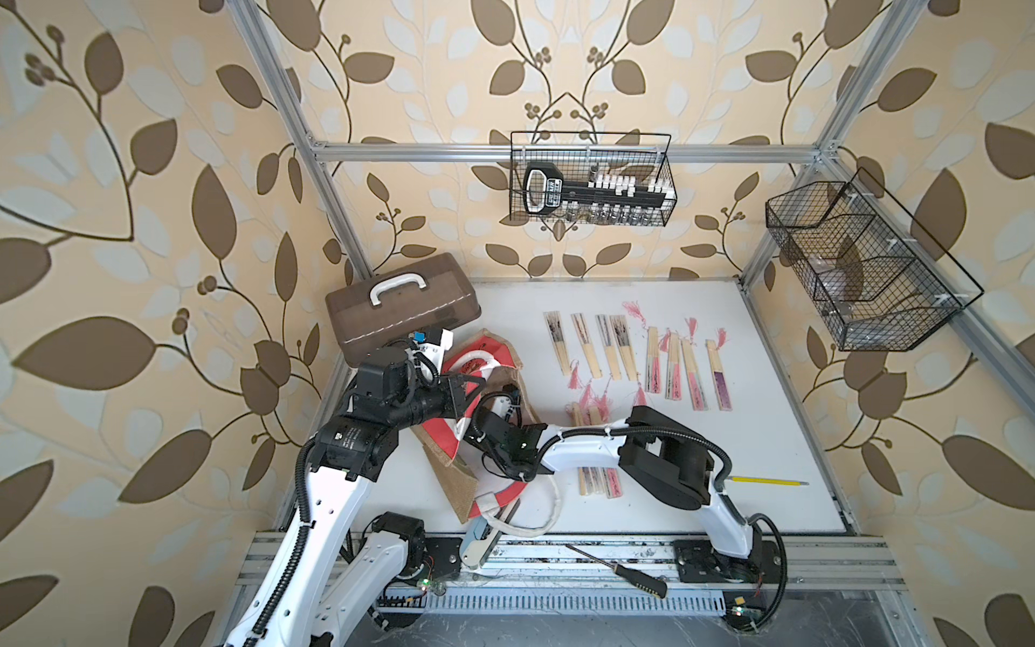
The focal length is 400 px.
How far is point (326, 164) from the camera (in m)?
0.973
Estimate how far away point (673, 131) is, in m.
0.900
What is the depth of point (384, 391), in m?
0.516
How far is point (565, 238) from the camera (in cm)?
114.5
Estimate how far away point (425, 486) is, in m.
0.809
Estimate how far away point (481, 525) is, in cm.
76.3
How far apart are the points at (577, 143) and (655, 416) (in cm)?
66.7
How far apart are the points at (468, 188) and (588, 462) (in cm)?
74.6
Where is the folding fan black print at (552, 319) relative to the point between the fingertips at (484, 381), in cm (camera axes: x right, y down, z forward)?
13.9, -11.0, 42.5
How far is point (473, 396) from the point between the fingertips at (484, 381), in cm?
4.0
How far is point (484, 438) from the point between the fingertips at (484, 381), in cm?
9.6
